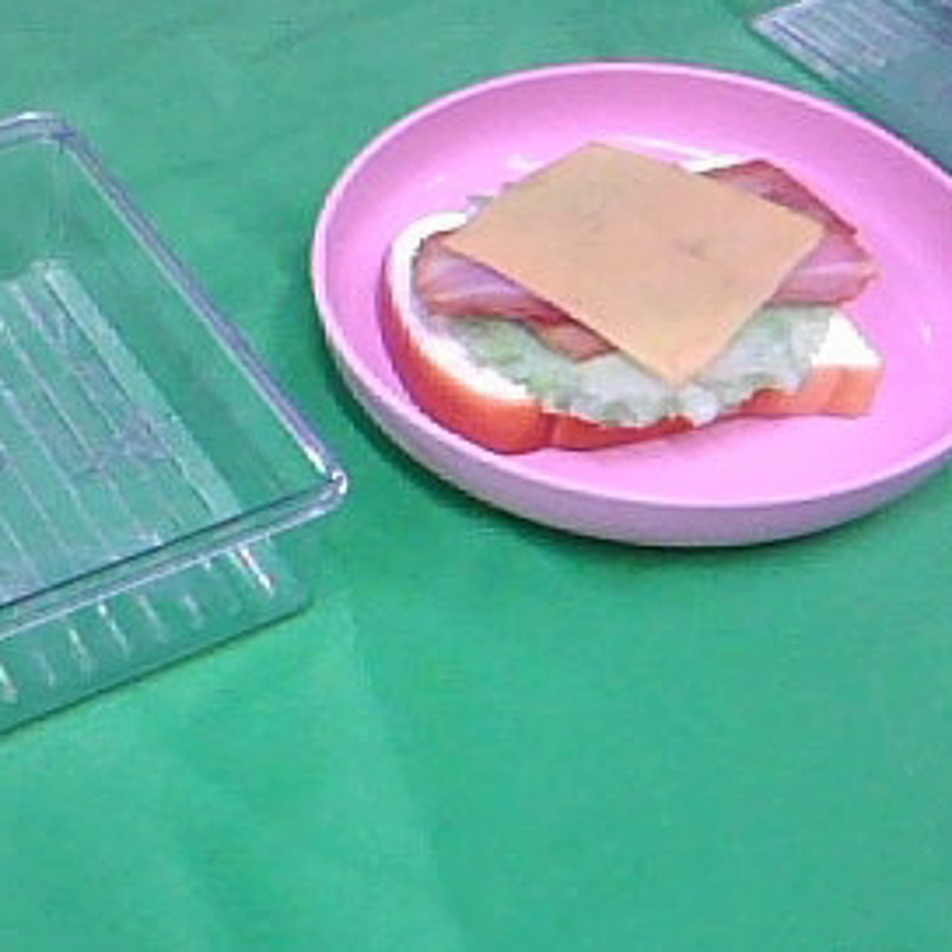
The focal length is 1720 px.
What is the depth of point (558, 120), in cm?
58.9
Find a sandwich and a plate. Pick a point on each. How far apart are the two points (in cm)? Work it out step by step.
Sandwich: at (631, 295), depth ≈ 49.8 cm
Plate: at (943, 313), depth ≈ 53.3 cm
Offset in the image plane ≈ 10.2 cm
Depth offset = 53.3 - 49.8 = 3.5 cm
Distance = √(offset in the image plane² + depth offset²) = √(10.2² + 3.5²) = 10.8 cm
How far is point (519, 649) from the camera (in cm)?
46.3
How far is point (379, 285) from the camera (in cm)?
54.1
